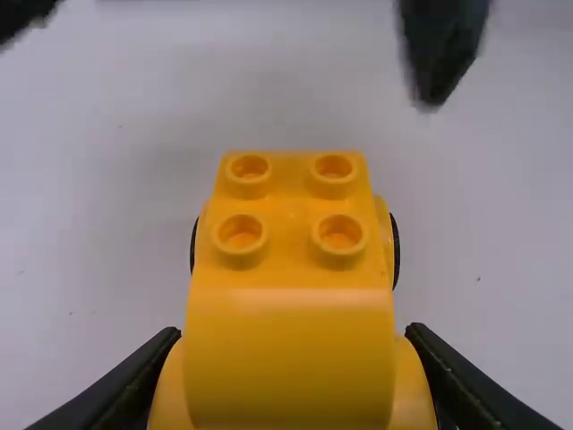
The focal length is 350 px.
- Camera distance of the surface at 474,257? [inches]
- 5.1 in from the camera.
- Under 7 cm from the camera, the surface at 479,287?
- no
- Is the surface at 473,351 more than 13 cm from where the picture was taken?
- no
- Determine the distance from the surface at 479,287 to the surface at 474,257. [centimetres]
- Around 1.3 cm.
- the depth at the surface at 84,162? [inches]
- 6.7 in from the camera.
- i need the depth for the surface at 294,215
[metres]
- I'd say 0.070 m.
